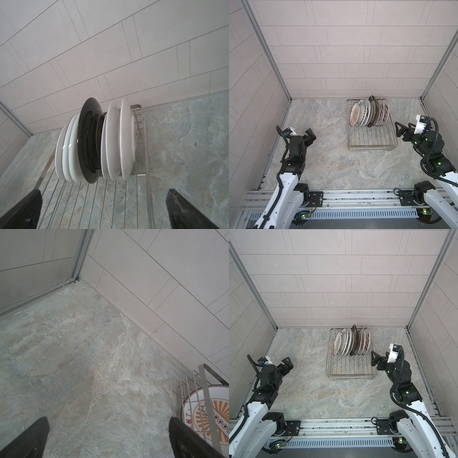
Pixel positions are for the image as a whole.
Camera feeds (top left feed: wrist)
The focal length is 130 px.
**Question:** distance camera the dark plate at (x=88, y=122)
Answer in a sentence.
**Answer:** I'd estimate 0.316 metres.

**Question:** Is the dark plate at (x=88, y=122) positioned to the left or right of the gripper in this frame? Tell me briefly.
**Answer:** Easy: left.

